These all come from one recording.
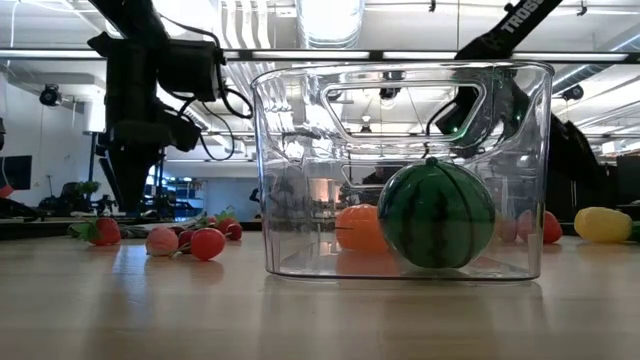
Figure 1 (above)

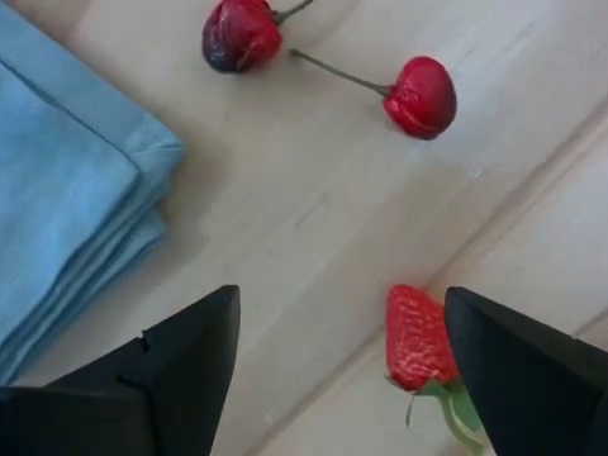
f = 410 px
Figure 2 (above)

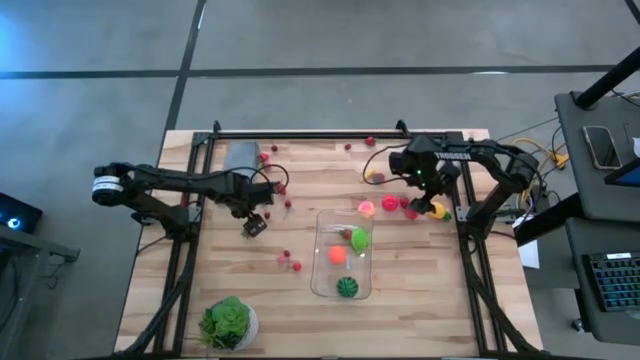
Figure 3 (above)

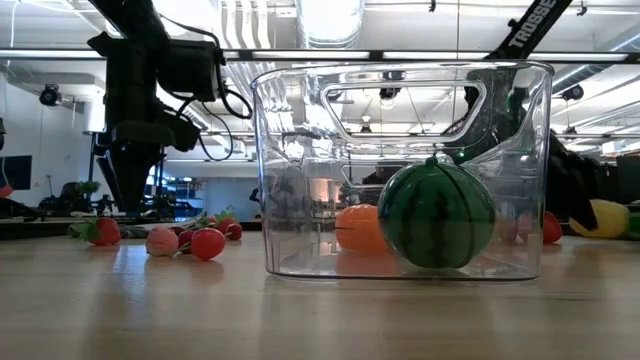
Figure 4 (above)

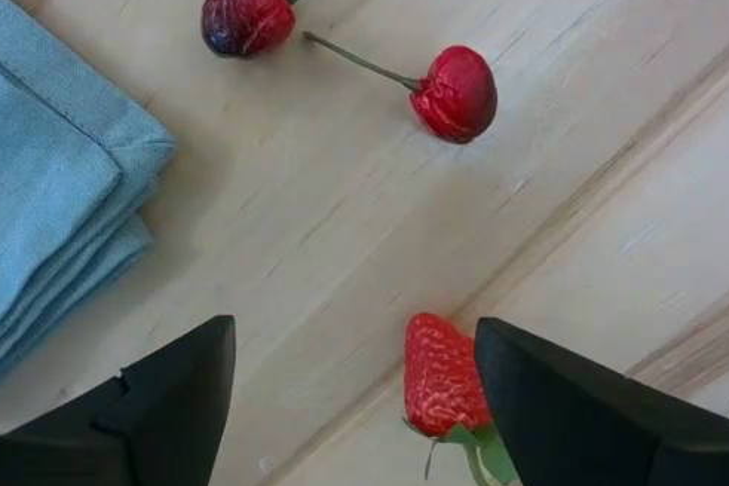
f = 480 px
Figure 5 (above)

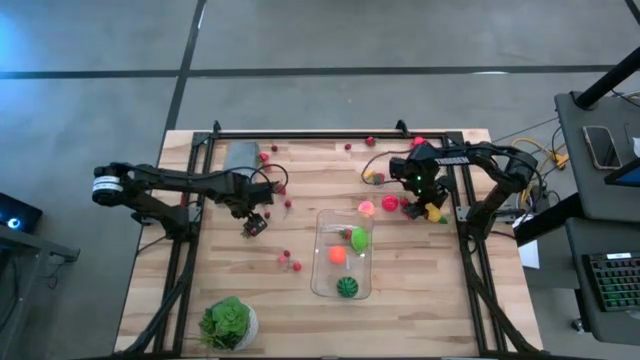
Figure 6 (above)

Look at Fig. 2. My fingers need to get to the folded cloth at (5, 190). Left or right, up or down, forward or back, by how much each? Left: 0.108 metres / up: 0.023 metres / forward: 0.032 metres.
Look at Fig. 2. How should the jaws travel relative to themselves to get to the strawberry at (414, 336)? Right: 0.024 metres / down: 0.019 metres / forward: 0.013 metres.
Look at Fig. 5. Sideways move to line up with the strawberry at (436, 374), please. Right: 0.023 metres.
